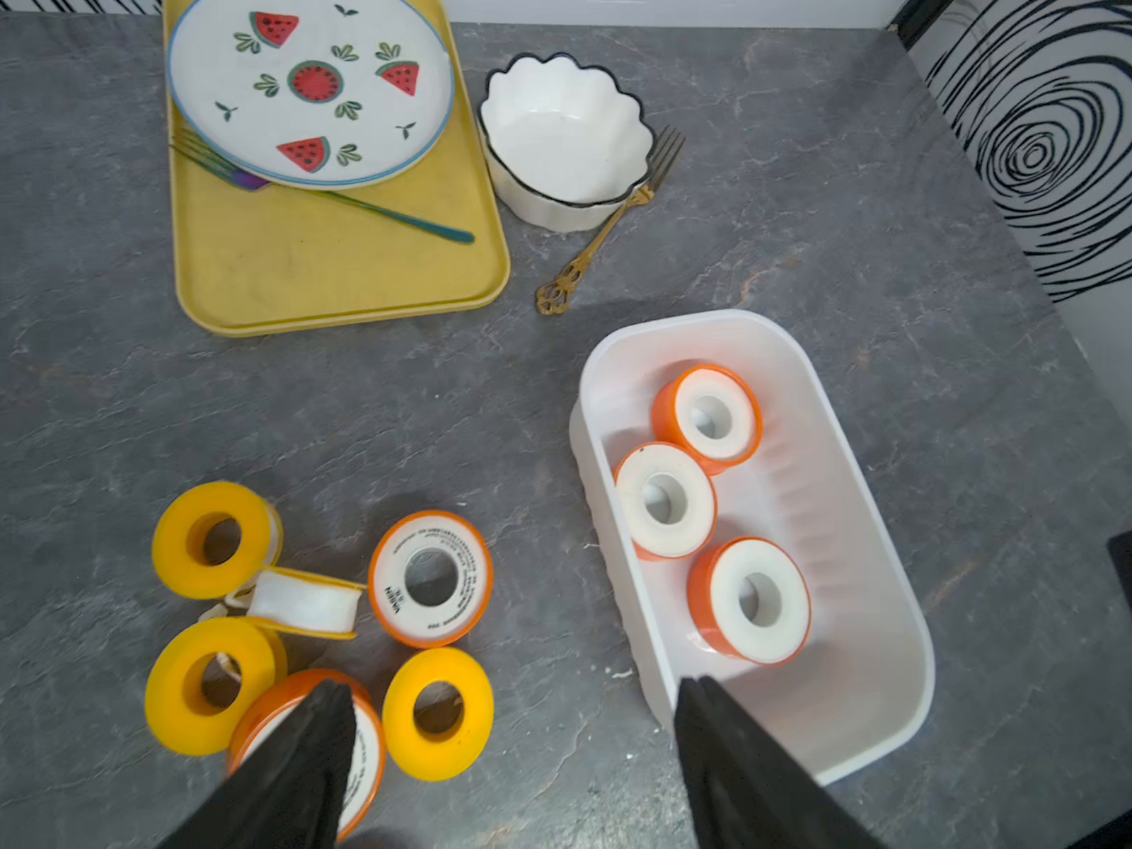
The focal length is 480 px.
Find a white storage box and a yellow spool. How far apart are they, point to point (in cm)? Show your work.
White storage box: pixel (840, 702), depth ≈ 28.4 cm
Yellow spool: pixel (430, 755), depth ≈ 24.3 cm
Gap in the image plane ≈ 23.9 cm
Depth gap = 28.4 − 24.3 = 4.1 cm
Distance = √(gap in the image plane² + depth gap²) = √(23.9² + 4.1²) = 24.2 cm
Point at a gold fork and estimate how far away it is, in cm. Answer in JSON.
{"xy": [552, 296], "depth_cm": 36.5}
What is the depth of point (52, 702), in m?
0.241
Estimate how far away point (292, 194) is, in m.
0.348
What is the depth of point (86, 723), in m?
0.242
